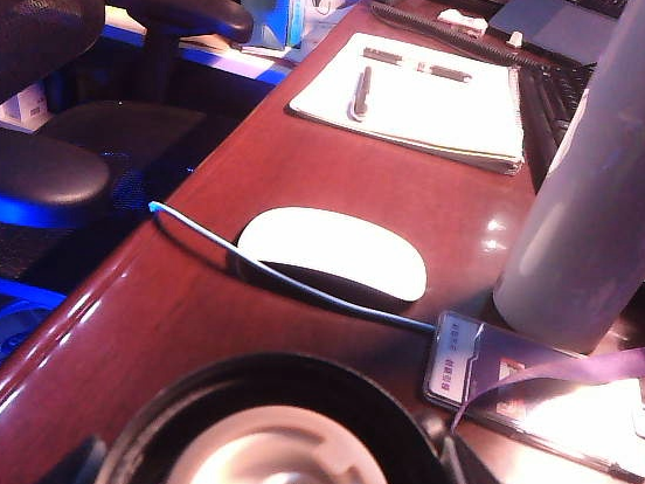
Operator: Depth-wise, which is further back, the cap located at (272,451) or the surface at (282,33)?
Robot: the surface at (282,33)
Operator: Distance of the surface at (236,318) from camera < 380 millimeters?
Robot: yes
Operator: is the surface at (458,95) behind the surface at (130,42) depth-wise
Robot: no
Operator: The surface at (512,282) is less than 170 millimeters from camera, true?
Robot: no
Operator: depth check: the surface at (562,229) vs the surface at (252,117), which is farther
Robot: the surface at (252,117)
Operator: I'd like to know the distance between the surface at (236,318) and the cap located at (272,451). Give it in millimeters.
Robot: 188 millimeters
